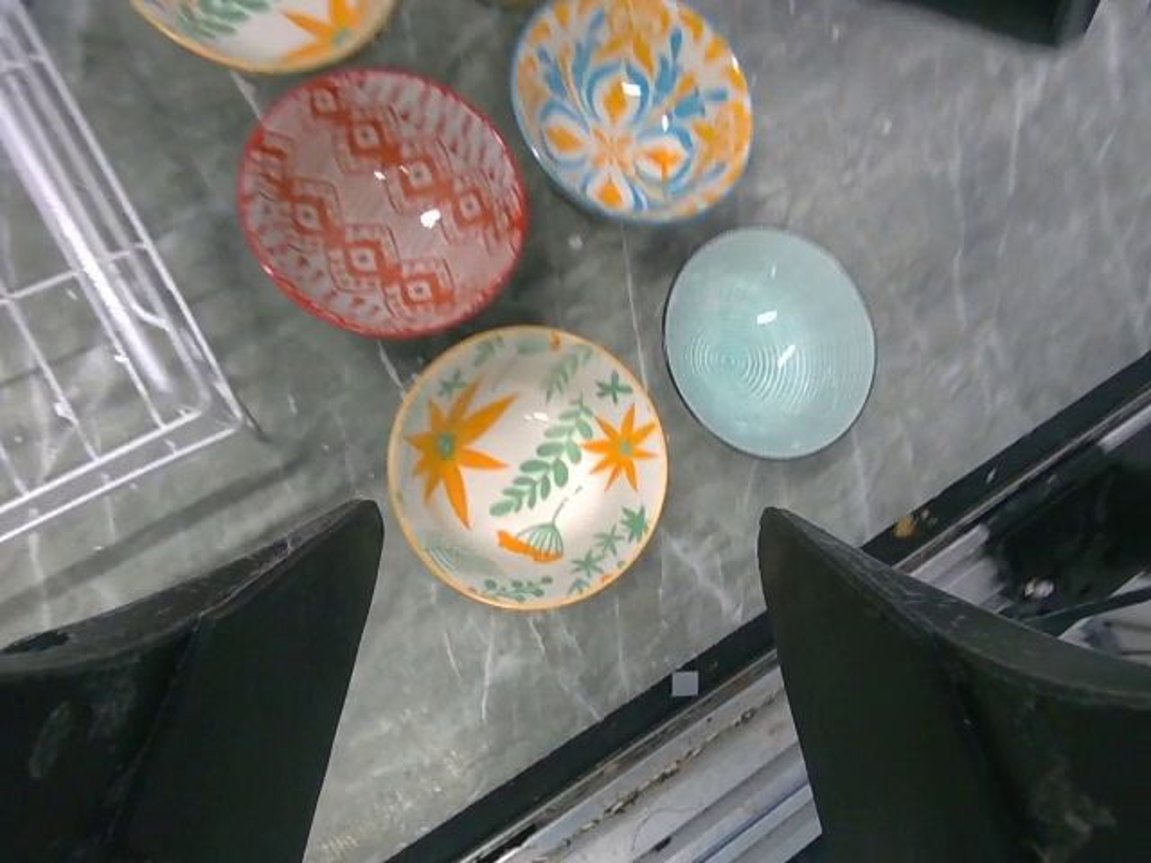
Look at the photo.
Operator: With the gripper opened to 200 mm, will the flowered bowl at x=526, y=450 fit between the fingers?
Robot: Yes
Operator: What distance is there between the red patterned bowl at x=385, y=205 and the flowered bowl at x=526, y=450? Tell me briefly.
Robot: 137 mm
